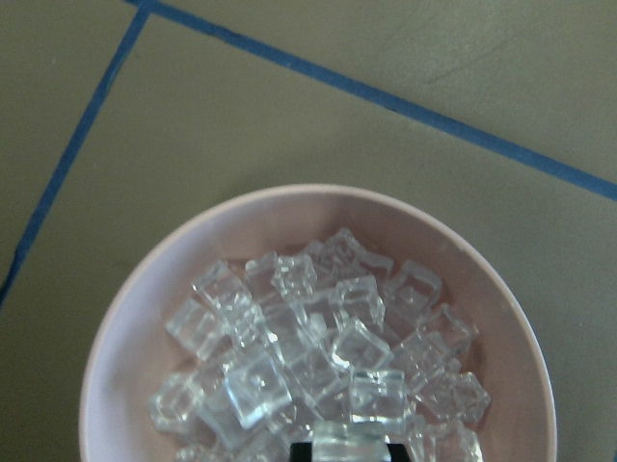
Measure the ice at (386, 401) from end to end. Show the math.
True span ≈ 2.9 cm
Edges: (351, 401), (406, 401)
Span in the image = 406 − 351 = 55 px
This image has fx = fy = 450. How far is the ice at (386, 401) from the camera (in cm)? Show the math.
Depth = focal length × true span ÷ span in the image = 450 × 2.9 ÷ 55 = 23.7 cm
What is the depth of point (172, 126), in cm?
31.8
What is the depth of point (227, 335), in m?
0.246
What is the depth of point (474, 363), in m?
0.237
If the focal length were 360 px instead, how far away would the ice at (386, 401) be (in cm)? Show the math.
Depth = focal length × true span ÷ span in the image = 360 × 2.9 ÷ 55 = 19.0 cm
